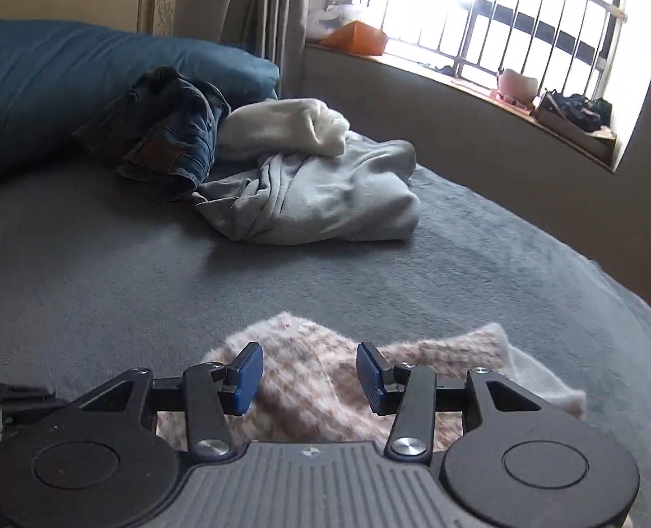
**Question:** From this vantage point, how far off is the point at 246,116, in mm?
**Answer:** It's roughly 527 millimetres from the lens.

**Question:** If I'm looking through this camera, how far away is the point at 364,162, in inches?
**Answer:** It's 19.1 inches away.

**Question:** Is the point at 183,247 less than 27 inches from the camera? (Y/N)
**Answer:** Y

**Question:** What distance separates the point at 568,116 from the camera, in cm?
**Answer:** Looks like 98.6 centimetres.

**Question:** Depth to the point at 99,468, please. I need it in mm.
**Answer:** Depth: 42 millimetres.

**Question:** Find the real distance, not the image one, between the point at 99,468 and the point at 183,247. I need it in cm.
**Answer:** approx 34.3 centimetres

